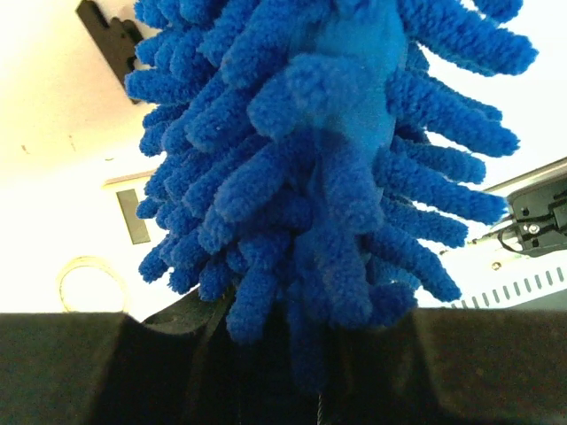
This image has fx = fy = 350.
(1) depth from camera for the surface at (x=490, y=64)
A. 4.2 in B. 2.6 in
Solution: B
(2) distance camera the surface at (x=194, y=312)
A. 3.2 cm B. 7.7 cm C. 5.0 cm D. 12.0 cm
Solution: B
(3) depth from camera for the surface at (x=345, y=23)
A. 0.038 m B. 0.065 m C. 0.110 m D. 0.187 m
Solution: B
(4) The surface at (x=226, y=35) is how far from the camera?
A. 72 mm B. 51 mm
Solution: A
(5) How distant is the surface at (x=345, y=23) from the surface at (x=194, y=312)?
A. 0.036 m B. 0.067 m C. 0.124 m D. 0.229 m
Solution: B
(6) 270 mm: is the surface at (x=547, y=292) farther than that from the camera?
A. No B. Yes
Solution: B
